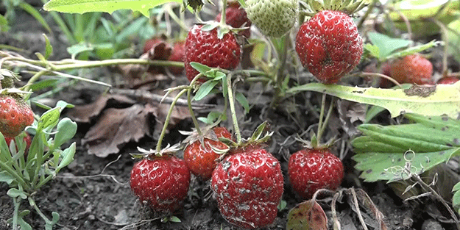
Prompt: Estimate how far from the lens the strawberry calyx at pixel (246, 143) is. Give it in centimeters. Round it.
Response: around 28 centimeters

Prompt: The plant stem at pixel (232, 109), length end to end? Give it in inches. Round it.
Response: around 1 inch

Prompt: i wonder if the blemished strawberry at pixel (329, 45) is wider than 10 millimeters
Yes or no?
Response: yes

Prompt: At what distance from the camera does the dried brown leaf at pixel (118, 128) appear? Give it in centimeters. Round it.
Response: around 34 centimeters

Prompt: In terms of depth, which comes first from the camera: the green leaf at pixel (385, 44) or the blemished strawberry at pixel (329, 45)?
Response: the blemished strawberry

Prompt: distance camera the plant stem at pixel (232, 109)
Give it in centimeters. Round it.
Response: around 28 centimeters

